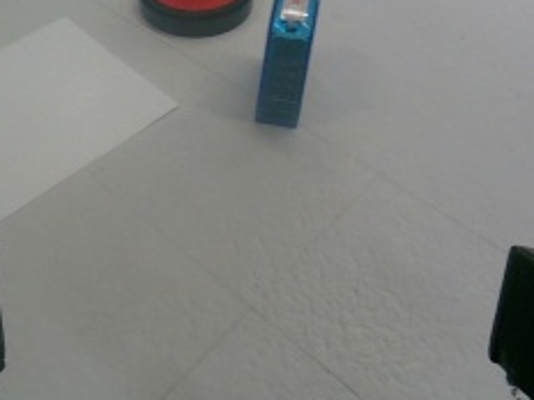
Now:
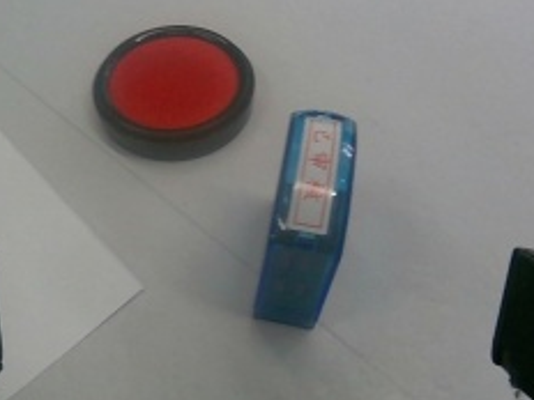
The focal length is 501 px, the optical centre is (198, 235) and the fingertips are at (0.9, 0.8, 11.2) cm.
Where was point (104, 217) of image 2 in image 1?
[147, 67]
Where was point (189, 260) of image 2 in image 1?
[209, 92]
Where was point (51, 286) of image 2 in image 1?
[111, 104]
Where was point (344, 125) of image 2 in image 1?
out of view
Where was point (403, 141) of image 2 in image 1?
[360, 29]
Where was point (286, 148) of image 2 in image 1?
out of view
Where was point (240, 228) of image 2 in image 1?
[244, 74]
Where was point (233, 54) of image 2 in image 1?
out of view
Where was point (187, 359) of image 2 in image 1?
[210, 144]
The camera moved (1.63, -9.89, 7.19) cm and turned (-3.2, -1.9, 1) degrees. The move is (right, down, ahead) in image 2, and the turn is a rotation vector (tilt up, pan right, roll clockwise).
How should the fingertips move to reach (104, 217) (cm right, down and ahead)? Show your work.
Same point in image 1: (147, 67)
Lens distortion: small
Without the rotation = (147, 67) rotated by (3.2, 1.9, -1) degrees = (160, 37)
Shift in y = 37 - 217 = -180 px
Pixels from centre = 37 - 235 = -198 px
Depth = (focal length · move down - pixels from centre · move ahead) / shift = (501 · (-9.89) - (-198) · 7.19) / (-180) = (-4954.89 - (-1423.62)) / (-180) = -3531.27 / (-180) = 19.6 cm
Right of the camera = (x - centre x) · depth / focal length = (104 - 198) · 19.6 / 501 = -3.7 cm
Down from the camera = (y - centre y) · depth / focal length = (217 - 235) · 19.6 / 501 = -0.7 cm
Offset = (right, down, depth) - fingertips = (-3.7, -0.7, 19.6) - (0.9, 0.8, 11.2) = (-4.6, -1.5, 8.4) cm
Would the fingertips close on that exact spot? no
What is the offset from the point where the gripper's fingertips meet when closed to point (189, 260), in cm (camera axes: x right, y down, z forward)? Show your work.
Same point in image 1: (209, 92)
Lens distortion: small
Without the rotation = (209, 92) rotated by (3.2, 1.9, -1) degrees = (223, 61)
Shift in y = 61 - 260 = -199 px
Pixels from centre = 61 - 235 = -174 px
Depth = (focal length · move down - pixels from centre · move ahead) / shift = (501 · (-9.89) - (-174) · 7.19) / (-199) = (-4954.89 - (-1251.06)) / (-199) = -3703.83 / (-199) = 18.6 cm
Right of the camera = (x - centre x) · depth / focal length = (189 - 198) · 18.6 / 501 = -0.3 cm
Down from the camera = (y - centre y) · depth / focal length = (260 - 235) · 18.6 / 501 = 0.9 cm
Offset = (right, down, depth) - fingertips = (-0.3, 0.9, 18.6) - (0.9, 0.8, 11.2) = (-1.2, 0.1, 7.4) cm
Would the fingertips close on that exact spot? no
